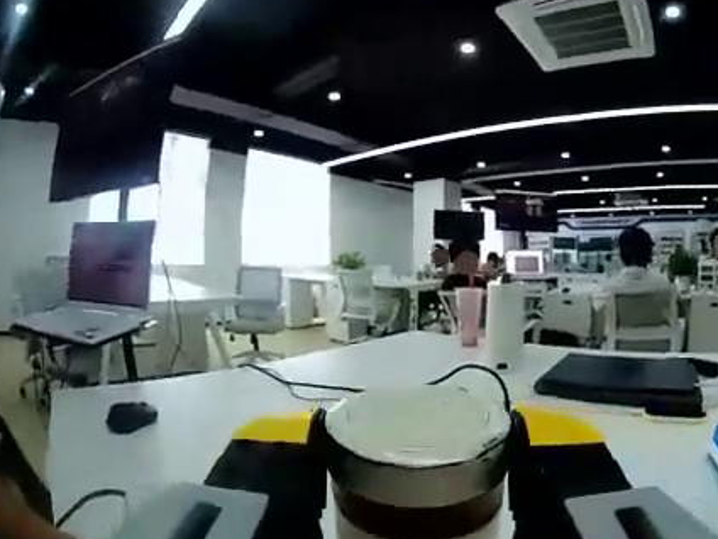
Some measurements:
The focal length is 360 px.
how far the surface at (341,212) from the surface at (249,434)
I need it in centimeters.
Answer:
Approx. 612cm
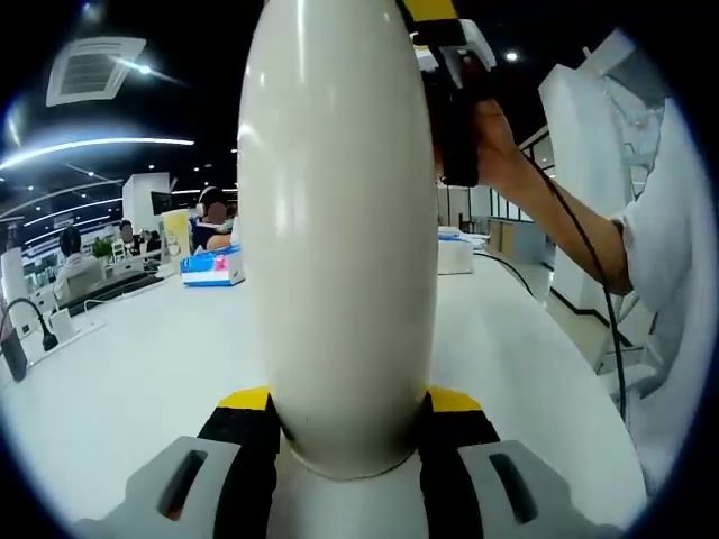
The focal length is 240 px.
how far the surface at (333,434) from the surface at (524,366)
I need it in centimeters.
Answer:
Approx. 14cm
